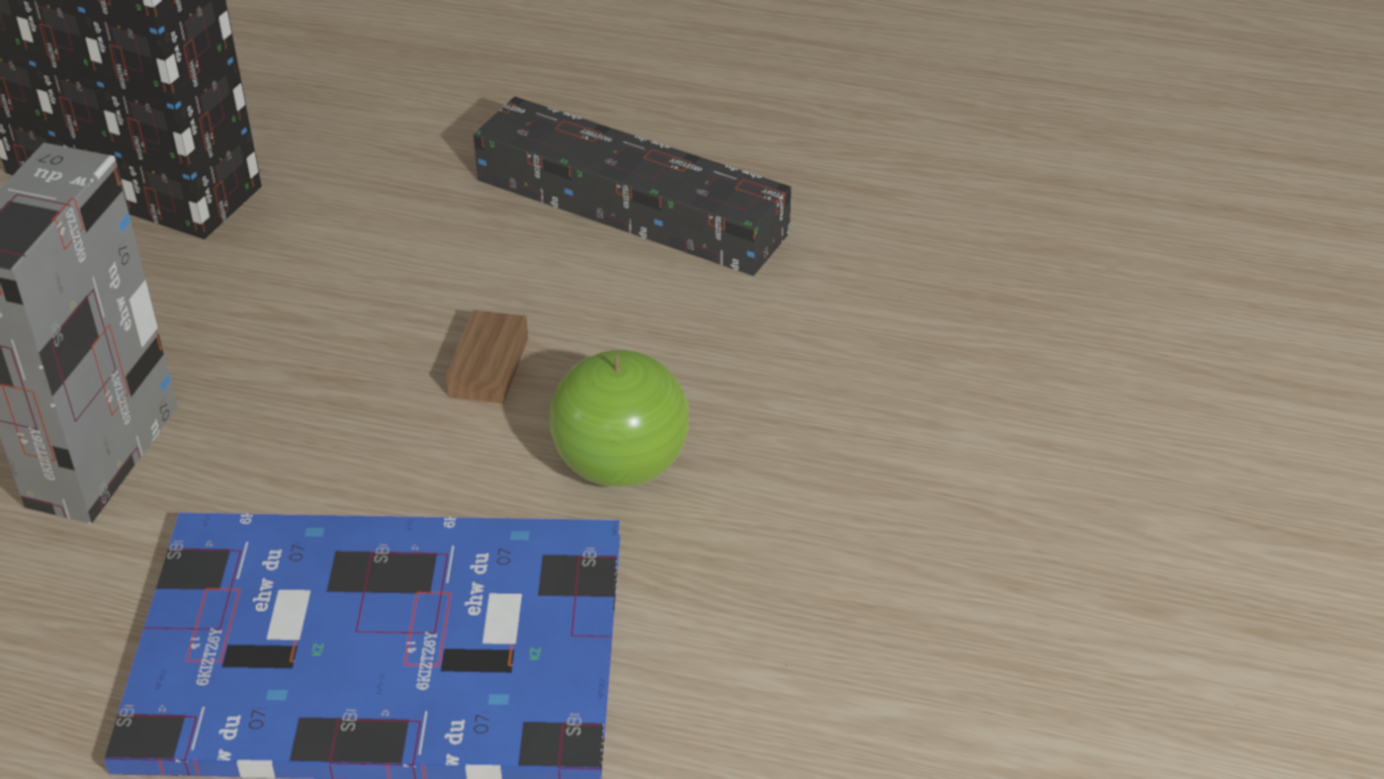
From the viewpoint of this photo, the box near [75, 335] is 981 millimetres away.
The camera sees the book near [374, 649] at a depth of 956 millimetres.
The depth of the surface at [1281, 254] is 1190 millimetres.
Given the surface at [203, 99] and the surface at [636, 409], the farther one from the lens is the surface at [203, 99].
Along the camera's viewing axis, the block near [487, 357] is 1102 millimetres out.
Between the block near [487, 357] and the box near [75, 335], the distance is 227 millimetres.
